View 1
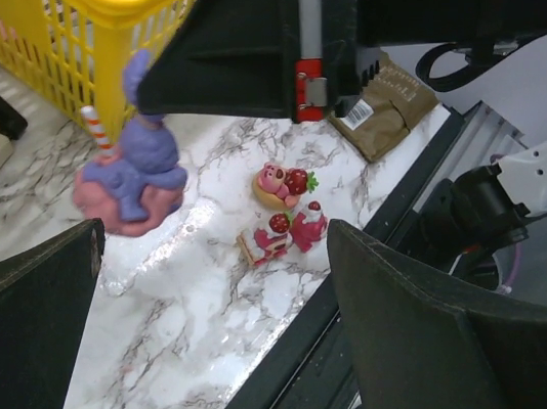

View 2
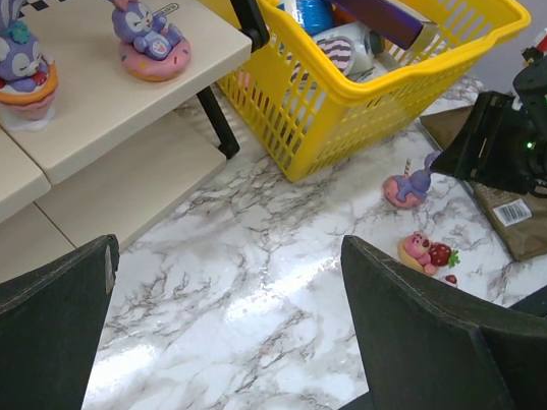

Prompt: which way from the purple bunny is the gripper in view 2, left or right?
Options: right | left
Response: right

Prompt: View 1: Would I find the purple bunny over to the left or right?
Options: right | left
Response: left

